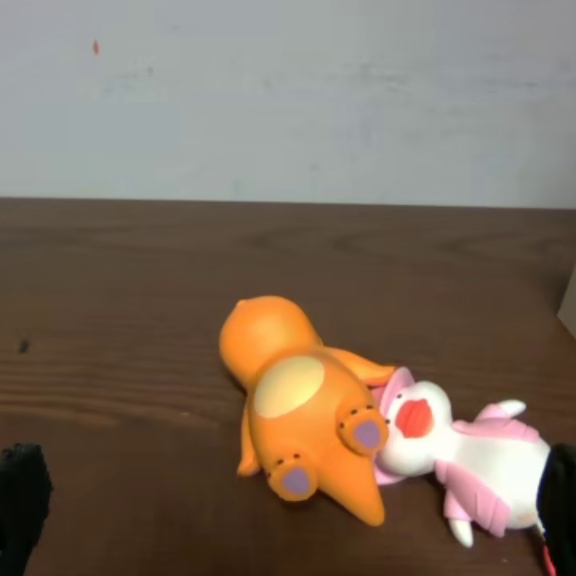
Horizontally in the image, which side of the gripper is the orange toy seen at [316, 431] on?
Right
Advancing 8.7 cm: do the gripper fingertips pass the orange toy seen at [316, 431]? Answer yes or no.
No
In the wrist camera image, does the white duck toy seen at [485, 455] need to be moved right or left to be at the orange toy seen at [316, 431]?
Left
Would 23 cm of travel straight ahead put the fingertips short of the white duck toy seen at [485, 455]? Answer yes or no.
No
